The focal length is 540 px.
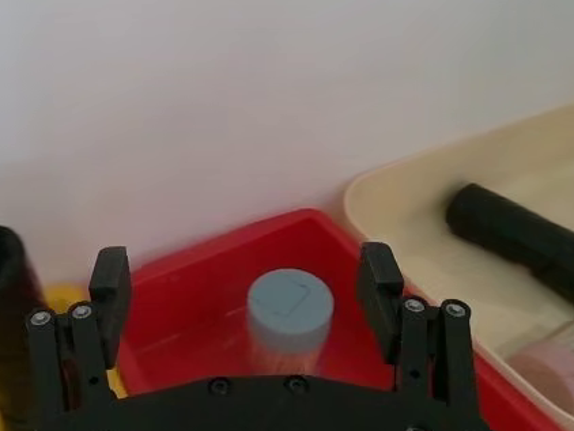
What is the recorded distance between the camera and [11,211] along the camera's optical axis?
272mm

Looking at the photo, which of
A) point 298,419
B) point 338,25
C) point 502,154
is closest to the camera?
point 298,419

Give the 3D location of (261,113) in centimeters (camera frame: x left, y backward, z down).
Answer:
(1.7, -34.2, -6.5)

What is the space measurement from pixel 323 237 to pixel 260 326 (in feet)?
0.371

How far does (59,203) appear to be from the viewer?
28.6 cm

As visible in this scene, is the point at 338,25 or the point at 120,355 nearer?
the point at 120,355

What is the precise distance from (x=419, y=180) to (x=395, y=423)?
383mm

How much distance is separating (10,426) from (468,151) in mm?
425

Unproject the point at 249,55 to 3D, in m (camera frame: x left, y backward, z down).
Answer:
(0.022, -0.313, -0.094)

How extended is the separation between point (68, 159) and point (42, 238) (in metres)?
0.050

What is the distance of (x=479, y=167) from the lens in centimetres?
52.2

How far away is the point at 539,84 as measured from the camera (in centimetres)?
51.9

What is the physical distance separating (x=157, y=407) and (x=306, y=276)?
22.6cm

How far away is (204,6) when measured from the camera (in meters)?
0.279

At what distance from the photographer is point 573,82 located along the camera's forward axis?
0.547 meters

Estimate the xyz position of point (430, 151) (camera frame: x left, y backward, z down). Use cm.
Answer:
(-12.2, -47.4, -5.5)

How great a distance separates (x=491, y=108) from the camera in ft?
1.629

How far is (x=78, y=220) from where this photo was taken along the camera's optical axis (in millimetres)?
298

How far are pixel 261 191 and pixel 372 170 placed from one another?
0.110m

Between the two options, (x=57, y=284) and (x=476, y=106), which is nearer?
(x=57, y=284)

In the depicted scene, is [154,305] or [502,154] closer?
[154,305]

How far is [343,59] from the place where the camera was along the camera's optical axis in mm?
359

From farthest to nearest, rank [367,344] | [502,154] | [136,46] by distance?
[502,154]
[367,344]
[136,46]
